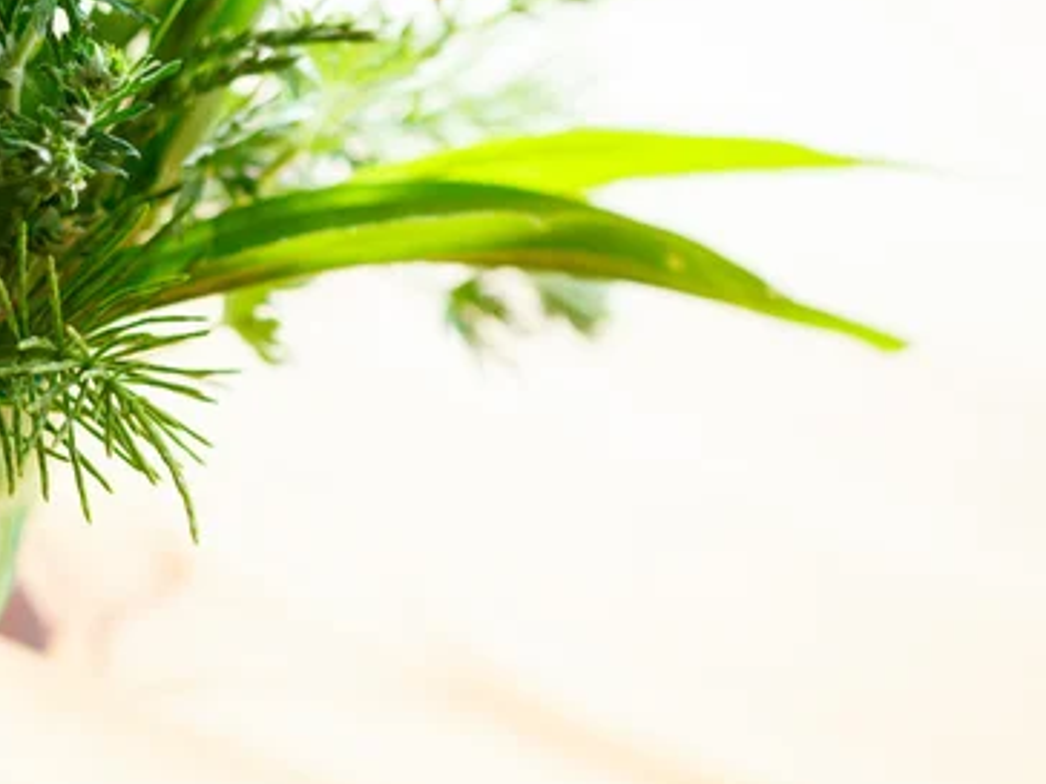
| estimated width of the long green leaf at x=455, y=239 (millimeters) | 13 |
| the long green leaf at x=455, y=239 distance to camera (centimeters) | 49.5 |
